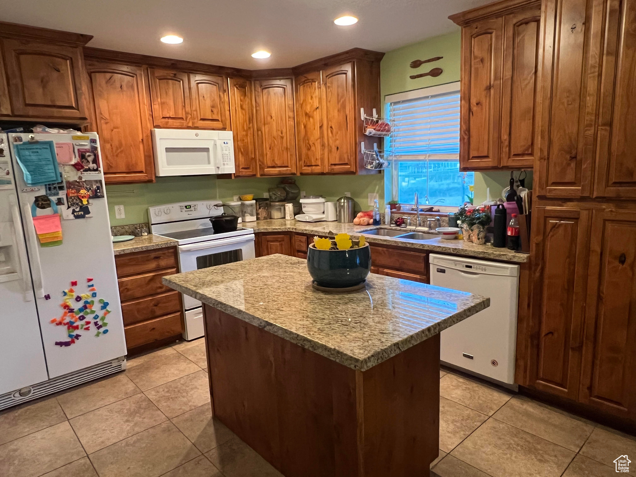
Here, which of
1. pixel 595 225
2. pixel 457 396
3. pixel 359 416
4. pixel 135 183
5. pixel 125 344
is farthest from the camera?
pixel 135 183

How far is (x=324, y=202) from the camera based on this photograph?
4141 mm

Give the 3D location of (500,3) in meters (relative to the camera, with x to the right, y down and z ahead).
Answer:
(1.08, -1.39, 2.50)

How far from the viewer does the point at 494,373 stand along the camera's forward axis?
2.61m

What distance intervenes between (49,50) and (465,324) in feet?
10.6

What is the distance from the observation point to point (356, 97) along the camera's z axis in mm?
3572

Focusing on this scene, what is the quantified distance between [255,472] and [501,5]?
9.52 feet

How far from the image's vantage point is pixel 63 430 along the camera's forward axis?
2418 millimetres

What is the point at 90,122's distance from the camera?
10.1 ft

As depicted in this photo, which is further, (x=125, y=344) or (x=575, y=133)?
(x=125, y=344)

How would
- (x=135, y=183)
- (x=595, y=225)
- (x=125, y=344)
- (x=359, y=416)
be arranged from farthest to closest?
(x=135, y=183) → (x=125, y=344) → (x=595, y=225) → (x=359, y=416)

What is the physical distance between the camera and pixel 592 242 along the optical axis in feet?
6.96

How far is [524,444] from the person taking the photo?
2.14m

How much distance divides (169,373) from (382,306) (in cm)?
212

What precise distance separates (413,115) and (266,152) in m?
1.46

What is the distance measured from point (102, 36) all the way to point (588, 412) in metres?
3.87

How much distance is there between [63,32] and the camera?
2783mm

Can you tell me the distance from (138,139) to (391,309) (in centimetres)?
281

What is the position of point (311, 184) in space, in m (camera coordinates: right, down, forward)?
(-0.08, -0.59, 4.56)

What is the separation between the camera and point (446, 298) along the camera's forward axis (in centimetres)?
162

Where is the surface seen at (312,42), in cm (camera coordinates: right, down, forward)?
(-4, -151, 324)

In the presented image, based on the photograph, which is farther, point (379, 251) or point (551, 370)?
point (379, 251)

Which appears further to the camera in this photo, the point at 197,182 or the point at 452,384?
the point at 197,182
